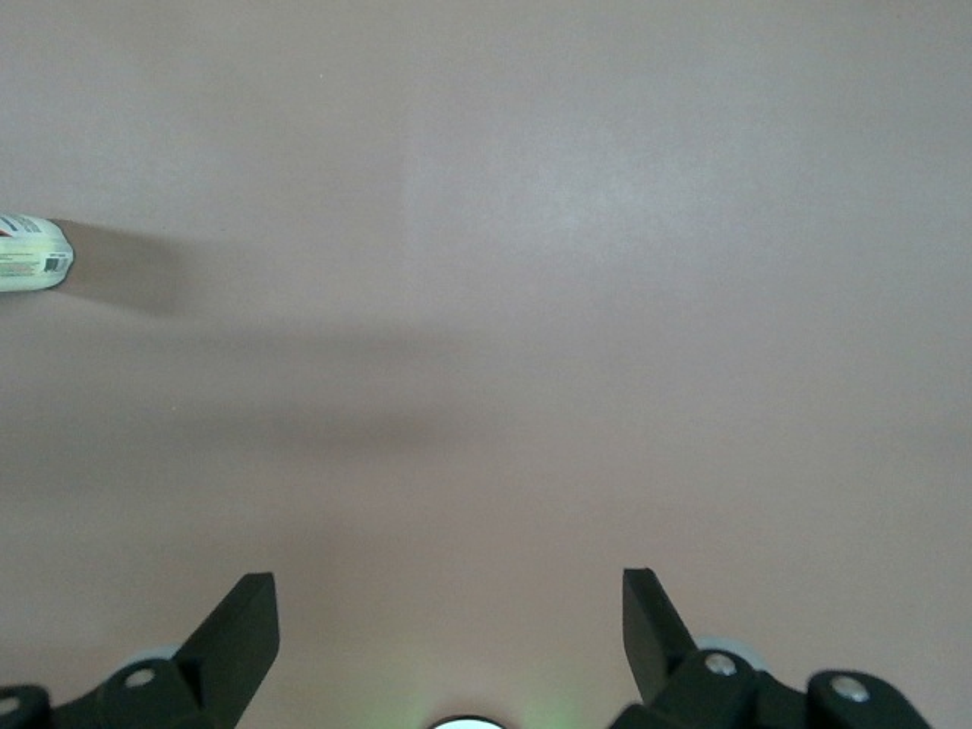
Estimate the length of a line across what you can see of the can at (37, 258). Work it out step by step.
True span: about 7.0 cm
Endpoints: (37, 217), (37, 290)
Apparent span = 290 - 217 = 73 px
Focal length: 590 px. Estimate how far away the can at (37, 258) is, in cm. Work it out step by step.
Depth = focal length * true span / apparent span = 590 * 7.0 / 73 = 56.6 cm
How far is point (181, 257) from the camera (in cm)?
60.1
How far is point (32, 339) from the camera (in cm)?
61.6
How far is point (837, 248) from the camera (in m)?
0.599
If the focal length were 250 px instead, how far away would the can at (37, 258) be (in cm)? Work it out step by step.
Depth = focal length * true span / apparent span = 250 * 7.0 / 73 = 24.0 cm
